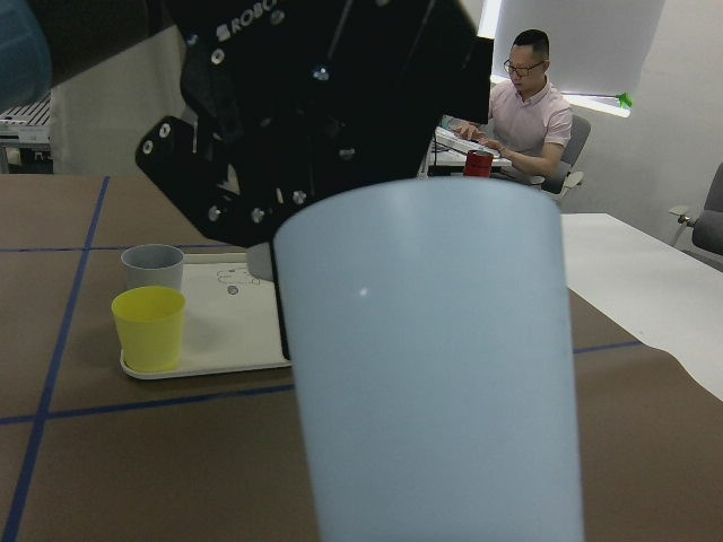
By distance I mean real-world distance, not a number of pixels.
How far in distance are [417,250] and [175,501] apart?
17.02 inches

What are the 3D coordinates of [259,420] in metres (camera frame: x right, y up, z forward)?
(-0.111, -0.162, 0.559)

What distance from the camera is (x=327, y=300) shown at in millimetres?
130

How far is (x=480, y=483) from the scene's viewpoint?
117 mm

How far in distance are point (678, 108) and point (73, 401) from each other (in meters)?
3.07

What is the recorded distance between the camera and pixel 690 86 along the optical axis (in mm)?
2644

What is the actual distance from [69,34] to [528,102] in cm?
254.6

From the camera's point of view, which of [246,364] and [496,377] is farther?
[246,364]

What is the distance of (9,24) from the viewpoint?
186 mm

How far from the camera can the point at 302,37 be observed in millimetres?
185

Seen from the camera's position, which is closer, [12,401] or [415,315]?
[415,315]

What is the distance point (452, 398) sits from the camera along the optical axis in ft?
0.39

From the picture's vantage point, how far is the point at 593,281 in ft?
4.03

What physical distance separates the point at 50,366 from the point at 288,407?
0.28 metres

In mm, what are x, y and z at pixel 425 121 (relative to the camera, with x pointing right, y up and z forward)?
(21, 50, 177)

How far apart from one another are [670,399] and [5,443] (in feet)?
2.49

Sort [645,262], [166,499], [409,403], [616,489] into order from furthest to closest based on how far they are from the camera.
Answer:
[645,262] → [616,489] → [166,499] → [409,403]

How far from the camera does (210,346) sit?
0.66 meters

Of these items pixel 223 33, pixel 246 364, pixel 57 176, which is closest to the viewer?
pixel 223 33

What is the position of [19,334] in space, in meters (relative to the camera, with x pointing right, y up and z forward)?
(-0.424, -0.081, 0.643)

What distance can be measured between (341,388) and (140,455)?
45.2cm

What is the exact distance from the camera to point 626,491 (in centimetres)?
52.5

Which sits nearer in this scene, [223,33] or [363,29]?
[363,29]
